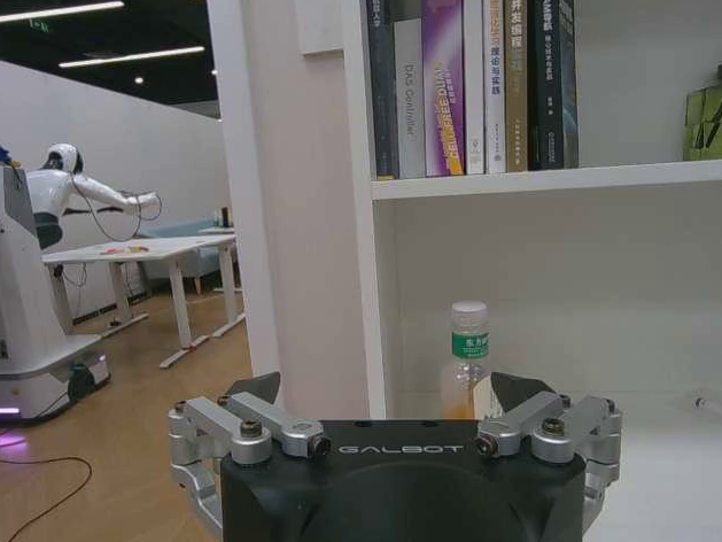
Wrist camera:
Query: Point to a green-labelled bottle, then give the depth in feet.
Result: (x=467, y=376), 1.7 ft
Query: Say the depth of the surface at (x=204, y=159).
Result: 17.5 ft
